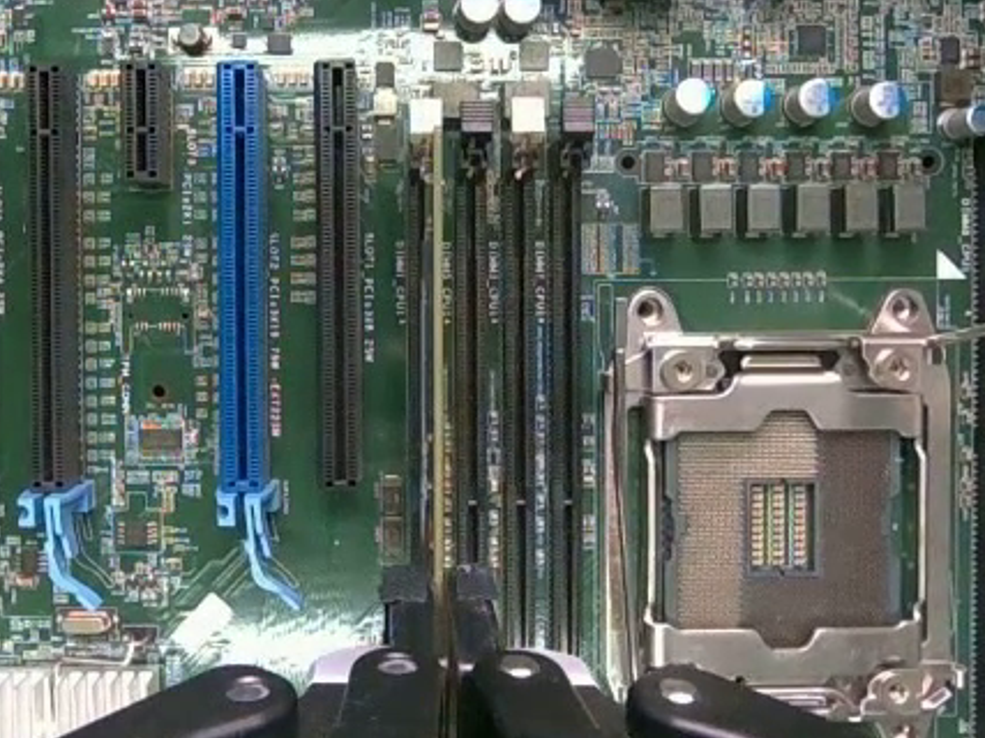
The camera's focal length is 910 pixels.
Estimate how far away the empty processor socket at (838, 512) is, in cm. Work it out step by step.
True size ~ 6.8 cm
Edges: (645, 514), (952, 511)
Size in pixels = sqrt((952 - 645)**2 + (514 - 511)**2) = 307 px
Depth = focal length * true size / size in pixels = 910 * 6.8 / 307 = 20.2 cm
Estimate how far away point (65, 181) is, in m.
0.197
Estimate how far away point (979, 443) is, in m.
0.198
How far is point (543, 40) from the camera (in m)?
0.198
